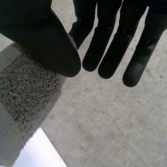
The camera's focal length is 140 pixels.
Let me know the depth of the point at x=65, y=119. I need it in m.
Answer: approximately 0.659 m
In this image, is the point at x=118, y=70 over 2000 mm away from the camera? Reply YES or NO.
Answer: NO
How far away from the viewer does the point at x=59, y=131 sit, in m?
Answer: approximately 0.659 m
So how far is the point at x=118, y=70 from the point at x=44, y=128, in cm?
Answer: approximately 44.9 cm
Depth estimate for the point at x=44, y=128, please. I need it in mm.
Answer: approximately 670 mm
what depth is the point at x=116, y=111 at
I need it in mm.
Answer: approximately 626 mm
